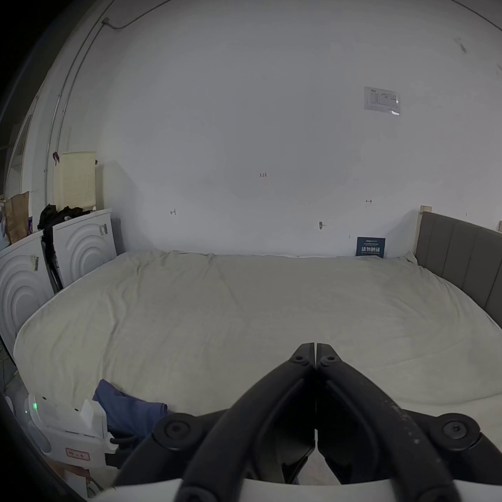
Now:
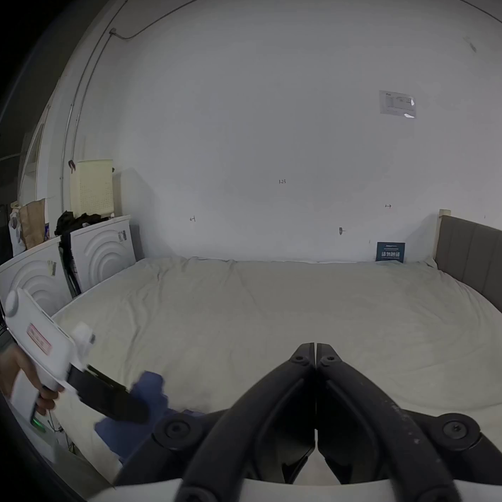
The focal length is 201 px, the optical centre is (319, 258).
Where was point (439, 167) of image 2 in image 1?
[422, 164]
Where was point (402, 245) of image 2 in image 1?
[382, 240]
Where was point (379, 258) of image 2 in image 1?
[359, 252]
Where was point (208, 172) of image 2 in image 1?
[189, 165]
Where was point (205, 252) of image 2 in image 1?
[185, 246]
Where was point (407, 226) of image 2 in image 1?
[388, 222]
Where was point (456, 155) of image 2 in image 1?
[439, 153]
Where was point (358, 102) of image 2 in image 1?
[343, 98]
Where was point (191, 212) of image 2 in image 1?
[172, 205]
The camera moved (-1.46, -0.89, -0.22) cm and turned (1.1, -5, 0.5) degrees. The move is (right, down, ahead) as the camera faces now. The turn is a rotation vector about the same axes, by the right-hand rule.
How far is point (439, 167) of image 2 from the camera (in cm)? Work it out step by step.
Same point in image 1: (422, 164)
Lens distortion: too large to triangulate
Depth ~ 99.5 cm
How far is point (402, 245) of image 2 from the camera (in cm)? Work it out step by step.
Same point in image 1: (382, 240)
Lens distortion: small
Without the rotation = (382, 240) rotated by (-1.1, 5, -0.5) degrees = (402, 243)
Parallax in y = 243 - 245 = -2 px, too small to triangulate
Depth ~ 115.1 cm
